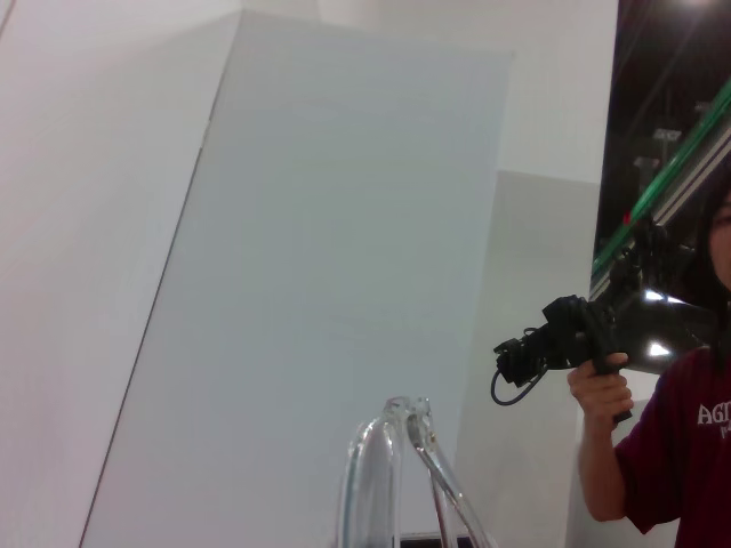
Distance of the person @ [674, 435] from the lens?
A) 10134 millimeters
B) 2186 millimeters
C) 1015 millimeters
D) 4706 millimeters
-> C) 1015 millimeters
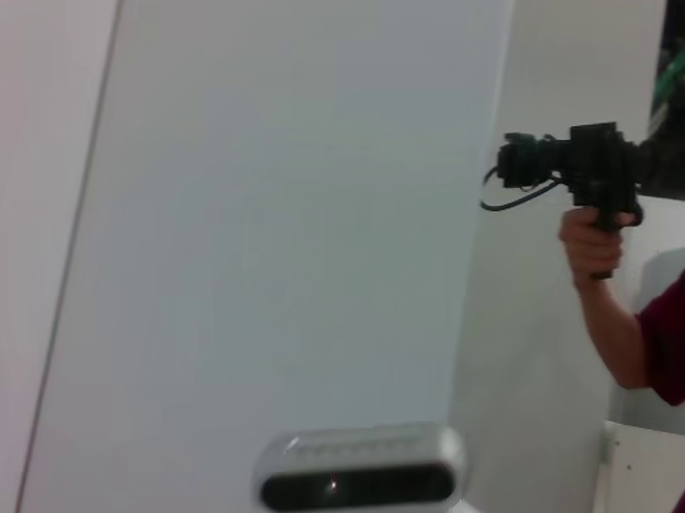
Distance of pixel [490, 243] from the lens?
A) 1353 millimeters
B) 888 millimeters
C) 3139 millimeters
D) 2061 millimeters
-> D) 2061 millimeters
